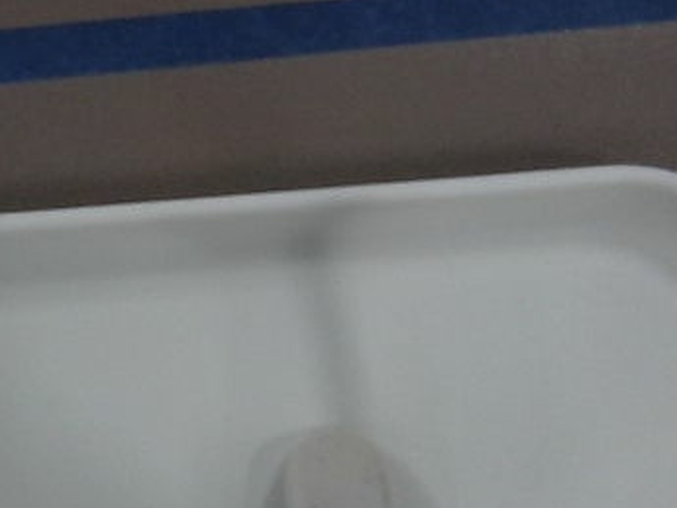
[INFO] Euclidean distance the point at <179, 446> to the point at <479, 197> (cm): 6.8
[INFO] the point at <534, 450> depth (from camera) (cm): 16.4
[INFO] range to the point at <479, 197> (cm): 15.9
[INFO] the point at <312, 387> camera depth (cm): 16.1
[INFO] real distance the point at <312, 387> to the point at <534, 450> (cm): 4.1
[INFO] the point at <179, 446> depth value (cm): 15.7
